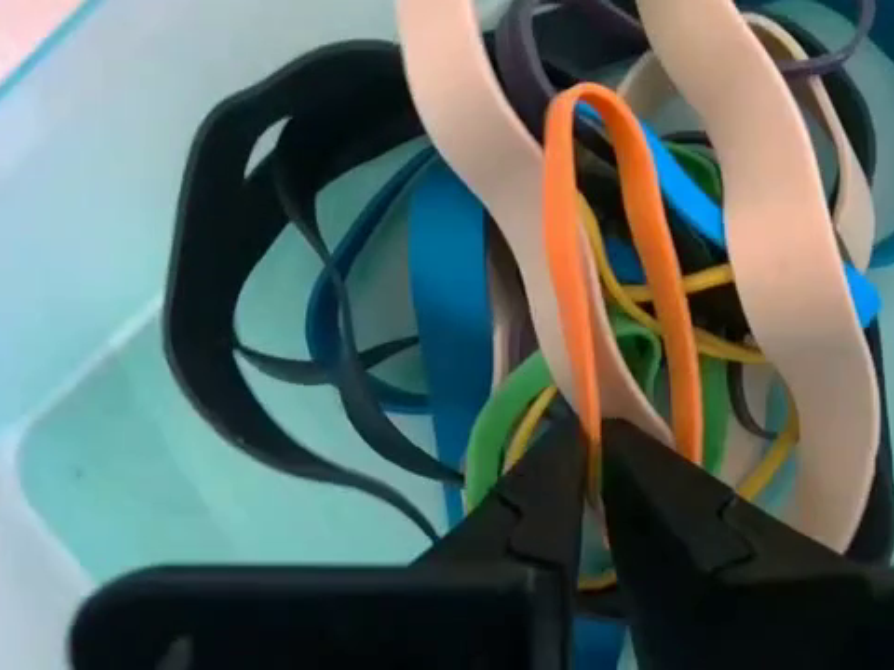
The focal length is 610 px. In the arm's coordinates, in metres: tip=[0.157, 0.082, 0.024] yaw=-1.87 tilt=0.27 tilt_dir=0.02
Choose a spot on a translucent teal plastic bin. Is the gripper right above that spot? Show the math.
Translucent teal plastic bin: pixel (94, 486)
Spot straight below the gripper: (591, 402)
Error right in the image ≈ -0.127 m
Error up in the image ≈ -0.025 m
Image right, in the arm's axes = (cos(yaw), sin(yaw)) = (cos(-1.87), sin(-1.87)) = (-0.295, -0.956)
Image up, in the arm's axes = (-sin(yaw), cos(yaw)) = (0.956, -0.295)
Move = error right · image right + error up · image up = -0.127 · (-0.295, -0.956) + (-0.025) · (0.956, -0.295) = (0.014, 0.129) m
Target = tip + move = (0.157, 0.082) + (0.014, 0.129) = (0.171, 0.211) m
Distance to move = √(0.014² + 0.129²) = 0.130 m
Lined up (within 0.02 m)? 0.130 ≥ 0.02, so no
